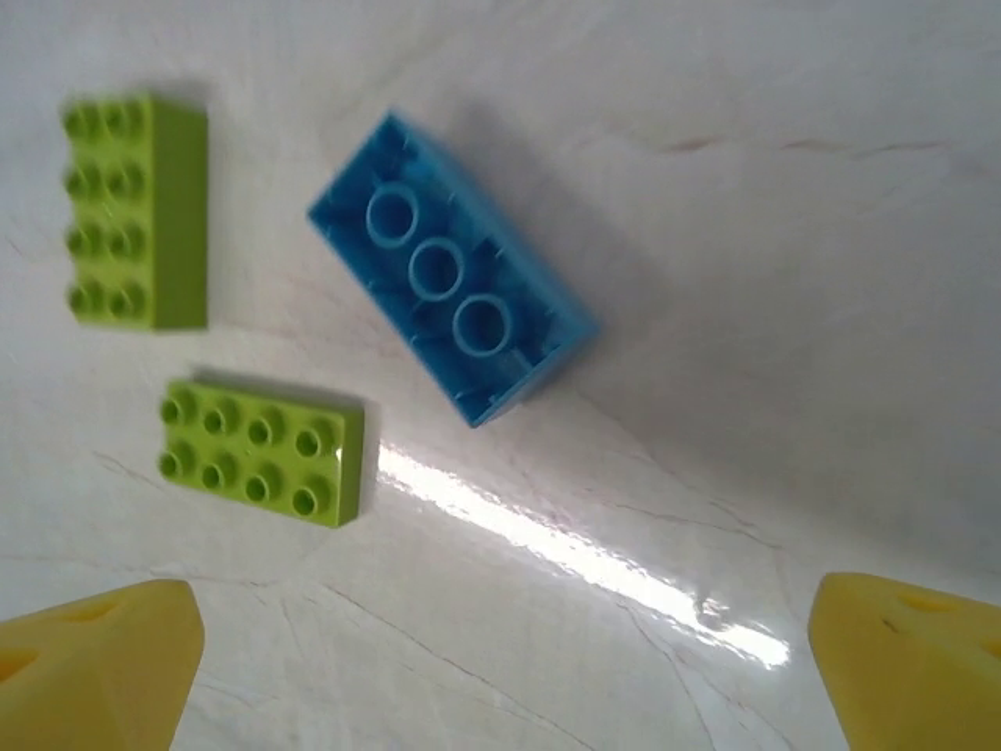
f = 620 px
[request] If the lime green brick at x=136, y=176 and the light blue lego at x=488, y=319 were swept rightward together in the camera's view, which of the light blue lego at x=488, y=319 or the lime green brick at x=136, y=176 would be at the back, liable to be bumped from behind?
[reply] the lime green brick
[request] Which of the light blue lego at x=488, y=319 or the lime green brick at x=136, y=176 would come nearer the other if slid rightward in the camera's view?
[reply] the lime green brick
